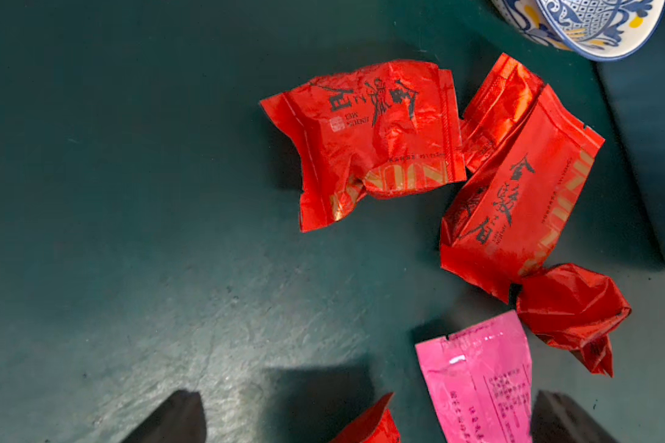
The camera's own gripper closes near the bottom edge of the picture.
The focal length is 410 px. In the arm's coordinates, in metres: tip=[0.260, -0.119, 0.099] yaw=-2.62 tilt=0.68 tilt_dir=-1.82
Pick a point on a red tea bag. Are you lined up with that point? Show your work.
Red tea bag: at (370, 125)
Going straight down, the gripper lands at: (267, 315)
Gap right in the image ~ 0.035 m
Gap up in the image ~ 0.075 m
Image right, in the arm's axes = (cos(yaw), sin(yaw)) = (cos(-2.62), sin(-2.62)) = (-0.867, -0.498)
Image up, in the arm's axes = (-sin(yaw), cos(yaw)) = (0.498, -0.867)
Move = gap right * image right + gap up * image up = 0.035 * (-0.867, -0.498) + 0.075 * (0.498, -0.867) = (0.007, -0.082) m
Goal = tip + move = (0.260, -0.119) + (0.007, -0.082) = (0.267, -0.201) m
Length of the move = sqrt(0.007**2 + (-0.082)**2) = 0.082 m
Lined up (within 0.02 m)? 0.082 >= 0.02, so no
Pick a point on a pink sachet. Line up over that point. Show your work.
Pink sachet: at (475, 363)
Going straight down, the gripper lands at: (267, 315)
Gap right in the image ~ 0.099 m
Gap up in the image ~ -0.032 m
Image right, in the arm's axes = (cos(yaw), sin(yaw)) = (cos(-2.62), sin(-2.62)) = (-0.867, -0.498)
Image up, in the arm's axes = (-sin(yaw), cos(yaw)) = (0.498, -0.867)
Move = gap right * image right + gap up * image up = 0.099 * (-0.867, -0.498) + (-0.032) * (0.498, -0.867) = (-0.102, -0.022) m
Goal = tip + move = (0.260, -0.119) + (-0.102, -0.022) = (0.158, -0.141) m
Length of the move = sqrt((-0.102)**2 + (-0.022)**2) = 0.104 m
Already lined up (within 0.02 m)? 0.104 >= 0.02, so no
